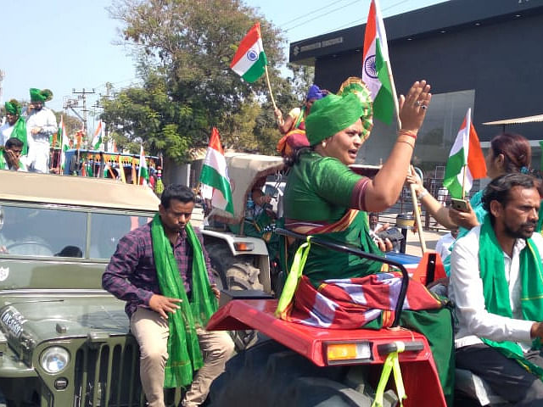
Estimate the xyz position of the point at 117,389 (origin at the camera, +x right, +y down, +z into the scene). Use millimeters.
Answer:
(-974, 1177, 4346)

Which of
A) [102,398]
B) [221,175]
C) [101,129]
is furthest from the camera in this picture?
[101,129]

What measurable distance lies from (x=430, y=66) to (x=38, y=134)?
60.8 ft

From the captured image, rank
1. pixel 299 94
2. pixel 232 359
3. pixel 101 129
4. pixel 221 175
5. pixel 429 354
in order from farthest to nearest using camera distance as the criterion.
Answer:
1. pixel 299 94
2. pixel 101 129
3. pixel 221 175
4. pixel 232 359
5. pixel 429 354

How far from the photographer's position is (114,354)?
4342 mm

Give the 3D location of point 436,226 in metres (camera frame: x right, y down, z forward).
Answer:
(4.95, 0.70, 20.84)

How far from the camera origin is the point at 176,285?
14.9ft

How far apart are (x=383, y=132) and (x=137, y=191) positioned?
2425 cm

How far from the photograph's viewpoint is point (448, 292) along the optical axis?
306 cm

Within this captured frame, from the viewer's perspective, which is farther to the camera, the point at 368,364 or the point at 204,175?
the point at 204,175

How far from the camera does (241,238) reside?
27.5ft

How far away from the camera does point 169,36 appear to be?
2933cm

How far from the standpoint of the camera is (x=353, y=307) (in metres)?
2.63

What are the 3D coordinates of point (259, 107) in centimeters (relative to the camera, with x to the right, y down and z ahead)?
(-58, -454, 3259)

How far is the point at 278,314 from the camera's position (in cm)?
275

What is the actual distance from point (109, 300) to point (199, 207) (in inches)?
893

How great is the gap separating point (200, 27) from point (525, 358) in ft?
91.6

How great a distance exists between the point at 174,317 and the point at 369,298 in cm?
207

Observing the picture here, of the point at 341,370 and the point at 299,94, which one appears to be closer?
the point at 341,370

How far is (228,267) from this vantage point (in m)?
7.98

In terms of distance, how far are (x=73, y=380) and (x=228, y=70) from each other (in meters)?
25.5

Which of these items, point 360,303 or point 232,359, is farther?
point 232,359

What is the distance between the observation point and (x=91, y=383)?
4269mm
